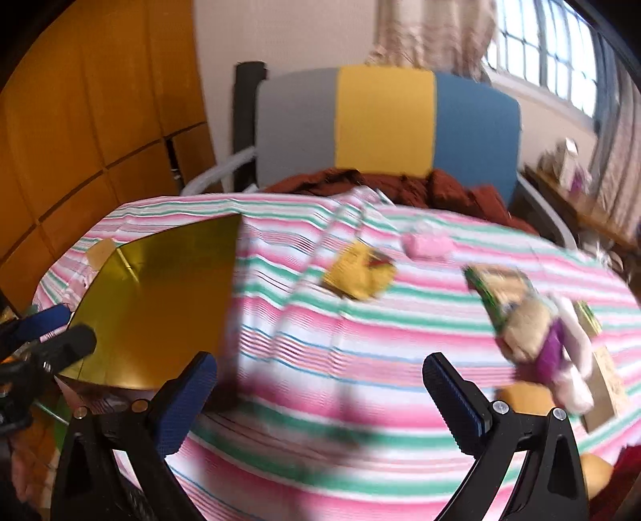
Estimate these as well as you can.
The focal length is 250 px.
Would the tray near (160, 305) mostly fit inside a crop of the image's left half?
A: yes
B: no
-> A
If the camera swivels sideways, in which direction, left or right, does the tray near (160, 305) get centred before it is lost?
A: right
B: left
-> B
